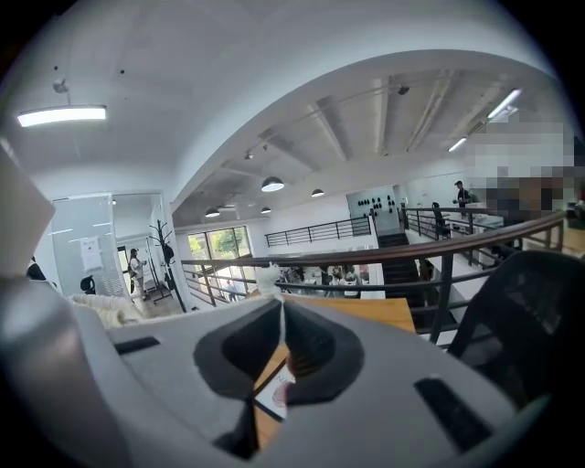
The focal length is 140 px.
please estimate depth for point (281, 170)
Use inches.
about 212.3 in

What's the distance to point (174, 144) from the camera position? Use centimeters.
about 208.9 cm

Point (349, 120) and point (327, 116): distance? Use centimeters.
about 74.7 cm

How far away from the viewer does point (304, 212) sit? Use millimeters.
about 7467 mm

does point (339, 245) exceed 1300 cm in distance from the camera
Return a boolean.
false

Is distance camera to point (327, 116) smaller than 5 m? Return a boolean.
true

